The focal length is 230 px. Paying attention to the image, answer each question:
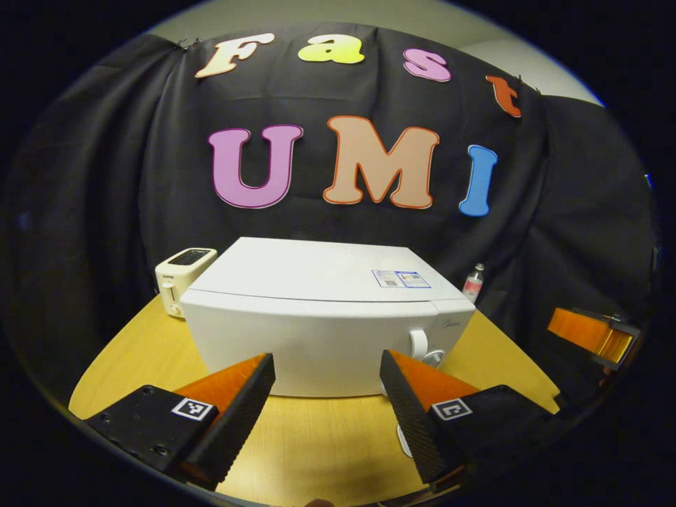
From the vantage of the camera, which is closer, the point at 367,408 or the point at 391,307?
the point at 391,307

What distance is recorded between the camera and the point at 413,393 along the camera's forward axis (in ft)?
0.289

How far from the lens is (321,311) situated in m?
0.242

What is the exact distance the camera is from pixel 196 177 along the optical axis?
60.4cm

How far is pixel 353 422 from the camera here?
0.281 metres

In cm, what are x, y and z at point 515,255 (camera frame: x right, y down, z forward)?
(79.2, 0.6, 77.5)

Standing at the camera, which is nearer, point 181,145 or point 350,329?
point 350,329

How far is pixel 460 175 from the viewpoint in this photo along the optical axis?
2.129ft

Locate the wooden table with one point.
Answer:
(310, 444)

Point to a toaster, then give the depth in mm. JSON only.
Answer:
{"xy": [184, 278], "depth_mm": 454}

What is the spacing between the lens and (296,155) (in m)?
0.613

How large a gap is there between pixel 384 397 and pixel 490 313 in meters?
0.803

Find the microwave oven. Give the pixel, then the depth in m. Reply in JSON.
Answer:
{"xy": [324, 331], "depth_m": 0.248}

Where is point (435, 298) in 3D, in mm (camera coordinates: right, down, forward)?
(135, 69, 284)

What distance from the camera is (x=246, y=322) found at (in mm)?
231

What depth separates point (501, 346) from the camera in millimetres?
455

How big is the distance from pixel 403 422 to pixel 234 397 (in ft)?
0.284

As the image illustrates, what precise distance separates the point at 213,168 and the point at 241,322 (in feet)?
2.054

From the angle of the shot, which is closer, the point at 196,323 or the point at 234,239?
the point at 196,323

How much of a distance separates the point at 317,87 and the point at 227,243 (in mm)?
669
